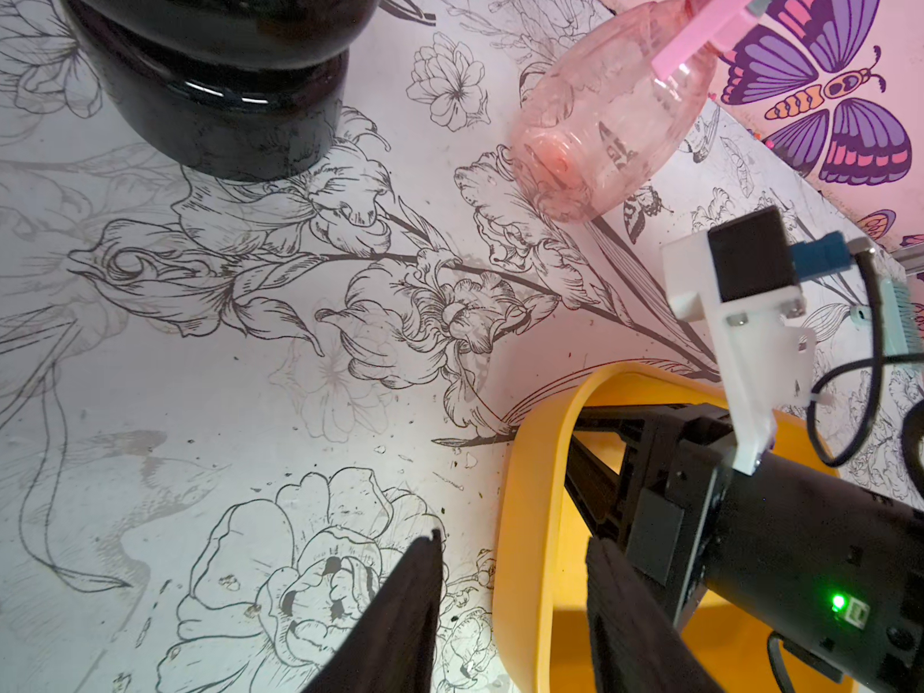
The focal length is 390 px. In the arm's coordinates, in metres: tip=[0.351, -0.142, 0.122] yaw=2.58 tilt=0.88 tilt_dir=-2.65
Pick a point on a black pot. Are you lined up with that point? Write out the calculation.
Black pot: pixel (221, 89)
Spot straight below the gripper: (400, 509)
Gap right in the image: about -0.086 m
Gap up in the image: about 0.141 m
Image right, in the arm's axes = (cos(yaw), sin(yaw)) = (cos(2.58), sin(2.58)) = (-0.846, 0.533)
Image up, in the arm's axes = (-sin(yaw), cos(yaw)) = (-0.533, -0.846)
Move = gap right * image right + gap up * image up = -0.086 * (-0.846, 0.533) + 0.141 * (-0.533, -0.846) = (-0.002, -0.165) m
Goal = tip + move = (0.351, -0.142) + (-0.002, -0.165) = (0.349, -0.307) m
Length of the move = sqrt((-0.002)^2 + (-0.165)^2) = 0.165 m
Lined up (within 0.02 m)? 0.165 >= 0.02, so no
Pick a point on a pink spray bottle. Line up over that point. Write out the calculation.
Pink spray bottle: pixel (605, 120)
Spot straight below the gripper: (400, 509)
Gap right in the image: about 0.073 m
Gap up in the image: about 0.181 m
Image right, in the arm's axes = (cos(yaw), sin(yaw)) = (cos(2.58), sin(2.58)) = (-0.846, 0.533)
Image up, in the arm's axes = (-sin(yaw), cos(yaw)) = (-0.533, -0.846)
Move = gap right * image right + gap up * image up = 0.073 * (-0.846, 0.533) + 0.181 * (-0.533, -0.846) = (-0.158, -0.114) m
Goal = tip + move = (0.351, -0.142) + (-0.158, -0.114) = (0.193, -0.256) m
Length of the move = sqrt((-0.158)^2 + (-0.114)^2) = 0.195 m
Already lined up (within 0.02 m)? 0.195 >= 0.02, so no
